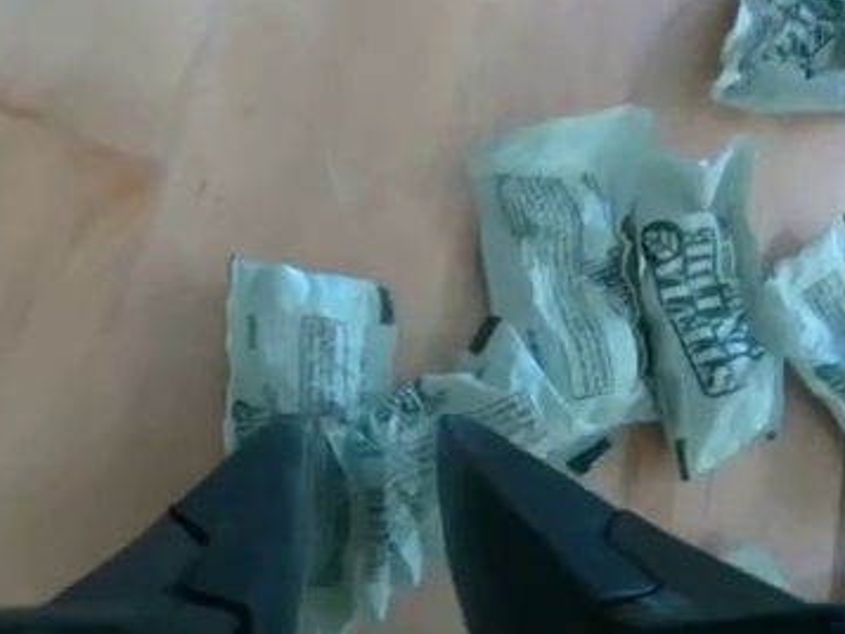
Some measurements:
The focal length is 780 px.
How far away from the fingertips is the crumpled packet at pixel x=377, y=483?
0.7cm.
